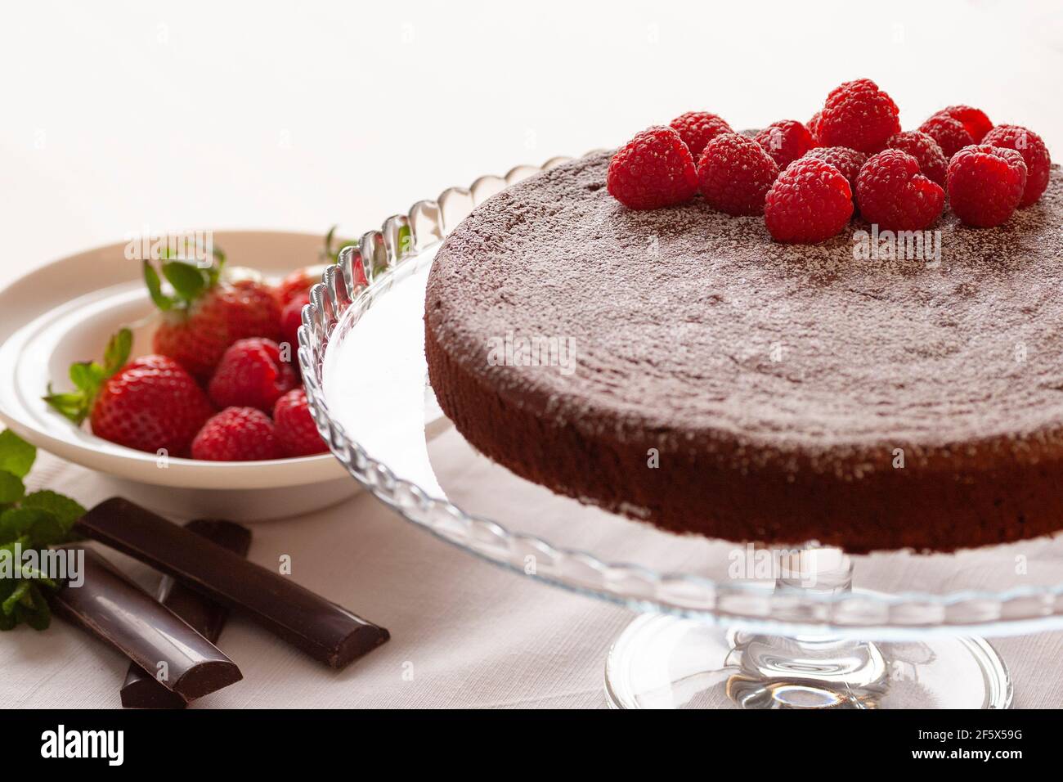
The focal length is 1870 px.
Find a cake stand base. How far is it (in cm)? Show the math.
Position in the image: (796, 671)
Endpoints: (608, 665), (1010, 681)
Size in pixels = √((1010 - 608)² + (681 - 665)²) = 402 px
Physical size ≈ 10.4 cm
Depth = focal length · physical size / size in pixels = 1870 · 10.4 / 402 = 48.4 cm
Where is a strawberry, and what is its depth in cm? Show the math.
Position in the image: (136, 399)
Endpoints: (49, 386), (206, 418)
Size in pixels = √((206 - 49)² + (418 - 386)²) = 160 px
Physical size ≈ 4.6 cm
Depth = focal length · physical size / size in pixels = 1870 · 4.6 / 160 = 53.8 cm
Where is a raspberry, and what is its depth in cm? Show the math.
Position in the image: (897, 193)
Endpoints: (862, 167), (935, 219)
Size in pixels = √((935 - 862)² + (219 - 167)²) = 90 px
Physical size ≈ 2.2 cm
Depth = focal length · physical size / size in pixels = 1870 · 2.2 / 90 = 45.7 cm
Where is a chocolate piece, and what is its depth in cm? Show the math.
Position in the image: (235, 582)
Endpoints: (88, 512), (373, 648)
Size in pixels = √((373 - 88)² + (648 - 512)²) = 316 px
Physical size ≈ 8.3 cm
Depth = focal length · physical size / size in pixels = 1870 · 8.3 / 316 = 49.1 cm
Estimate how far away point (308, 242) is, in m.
0.617
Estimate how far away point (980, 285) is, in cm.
43.0
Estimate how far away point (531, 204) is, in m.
0.480
